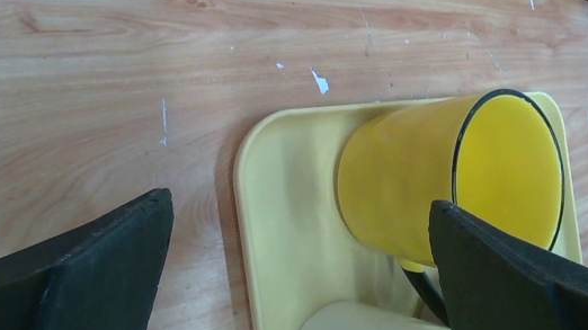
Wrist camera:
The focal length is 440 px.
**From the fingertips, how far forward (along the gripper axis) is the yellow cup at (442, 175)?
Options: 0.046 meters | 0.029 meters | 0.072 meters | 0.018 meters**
0.029 meters

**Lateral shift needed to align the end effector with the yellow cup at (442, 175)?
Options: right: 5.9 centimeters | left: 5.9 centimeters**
right: 5.9 centimeters

